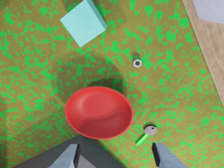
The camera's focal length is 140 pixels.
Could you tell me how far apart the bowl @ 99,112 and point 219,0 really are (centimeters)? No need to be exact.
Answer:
Around 84 cm
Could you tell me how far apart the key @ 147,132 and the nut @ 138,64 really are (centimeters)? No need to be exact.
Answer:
Around 12 cm
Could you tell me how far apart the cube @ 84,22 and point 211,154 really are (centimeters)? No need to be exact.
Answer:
Around 32 cm
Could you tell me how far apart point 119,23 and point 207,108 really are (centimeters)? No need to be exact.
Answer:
Around 18 cm
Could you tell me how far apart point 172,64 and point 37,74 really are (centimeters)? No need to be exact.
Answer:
Around 18 cm
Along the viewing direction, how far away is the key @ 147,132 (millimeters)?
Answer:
Around 240 mm
